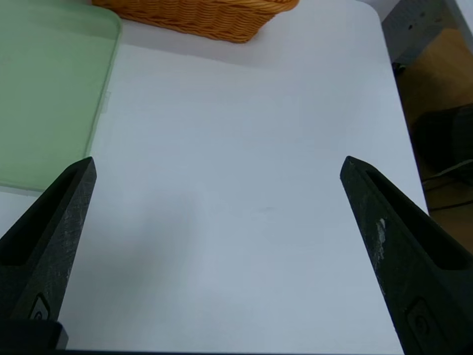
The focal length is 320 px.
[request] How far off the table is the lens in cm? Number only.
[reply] 31
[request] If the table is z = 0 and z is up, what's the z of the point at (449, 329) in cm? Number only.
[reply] 25
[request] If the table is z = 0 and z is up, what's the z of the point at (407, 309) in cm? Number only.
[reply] 24
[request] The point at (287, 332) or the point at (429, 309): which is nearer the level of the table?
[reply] point at (287, 332)
